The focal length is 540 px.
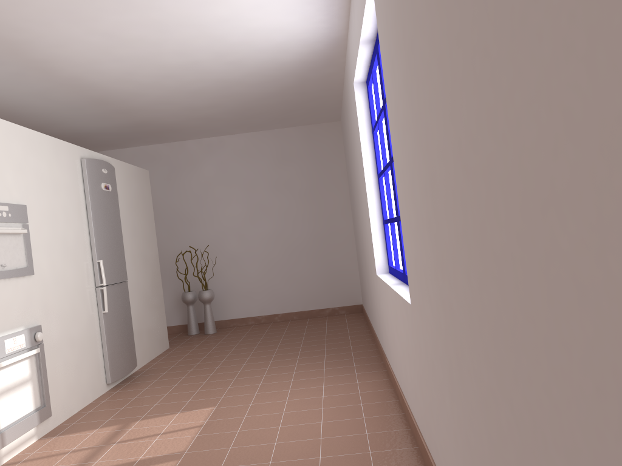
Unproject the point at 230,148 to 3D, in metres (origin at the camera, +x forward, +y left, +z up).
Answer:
(7.05, 1.05, 1.10)

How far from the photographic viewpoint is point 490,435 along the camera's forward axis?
47.5 inches

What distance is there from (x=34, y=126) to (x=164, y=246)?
222 centimetres

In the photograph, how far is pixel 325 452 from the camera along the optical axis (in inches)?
103

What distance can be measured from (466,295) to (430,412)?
973 millimetres

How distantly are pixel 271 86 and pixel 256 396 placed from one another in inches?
112

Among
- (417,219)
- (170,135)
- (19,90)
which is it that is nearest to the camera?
(417,219)

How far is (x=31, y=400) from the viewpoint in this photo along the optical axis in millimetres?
3290

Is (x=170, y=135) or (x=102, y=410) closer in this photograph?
(x=102, y=410)

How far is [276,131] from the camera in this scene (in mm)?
7031

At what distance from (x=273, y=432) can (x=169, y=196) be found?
4711 millimetres

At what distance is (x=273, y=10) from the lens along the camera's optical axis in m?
3.40

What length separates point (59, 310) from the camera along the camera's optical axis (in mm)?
3764

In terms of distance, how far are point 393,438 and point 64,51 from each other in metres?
3.23

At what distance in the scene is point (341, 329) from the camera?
5.87 metres

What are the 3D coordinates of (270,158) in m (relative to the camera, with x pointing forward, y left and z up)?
(7.03, 0.53, 0.98)

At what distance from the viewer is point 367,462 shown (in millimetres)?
2433

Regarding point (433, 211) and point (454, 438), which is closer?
point (433, 211)

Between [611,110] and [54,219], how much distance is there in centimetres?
393

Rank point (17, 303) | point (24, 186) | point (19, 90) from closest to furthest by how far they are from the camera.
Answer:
point (17, 303)
point (24, 186)
point (19, 90)

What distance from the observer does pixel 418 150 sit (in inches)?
66.0

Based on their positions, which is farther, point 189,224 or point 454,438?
point 189,224

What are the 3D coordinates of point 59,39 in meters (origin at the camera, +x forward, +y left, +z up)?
(3.46, 1.61, 1.25)
